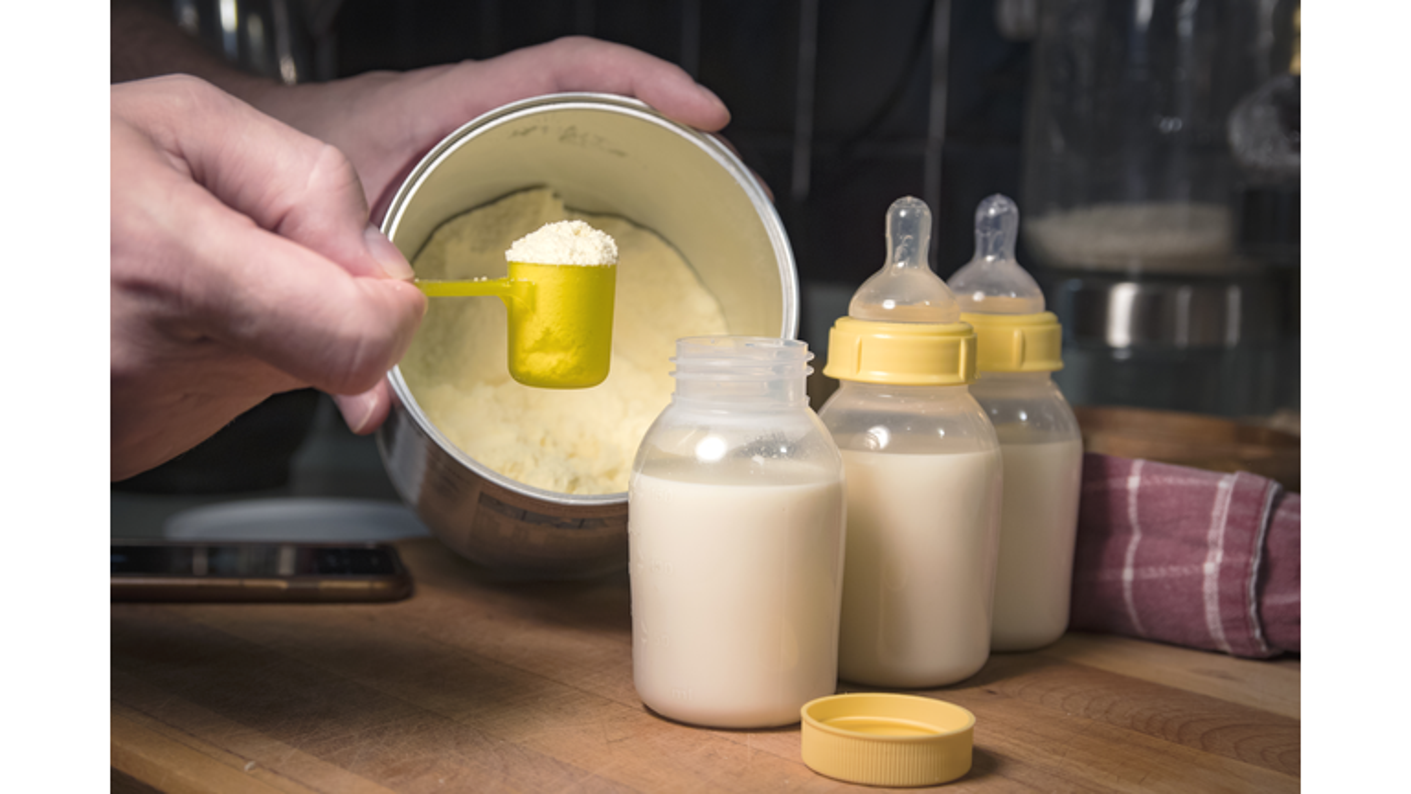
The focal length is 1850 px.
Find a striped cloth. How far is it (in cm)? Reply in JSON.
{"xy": [1187, 557], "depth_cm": 57.8}
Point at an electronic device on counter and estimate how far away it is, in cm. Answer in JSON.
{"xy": [256, 574], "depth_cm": 60.4}
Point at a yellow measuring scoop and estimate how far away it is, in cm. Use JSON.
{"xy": [550, 318], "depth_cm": 49.0}
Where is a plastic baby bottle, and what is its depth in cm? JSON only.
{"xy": [912, 473], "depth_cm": 51.4}
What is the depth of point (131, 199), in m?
0.435
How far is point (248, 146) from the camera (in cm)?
45.5
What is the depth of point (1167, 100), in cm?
79.2
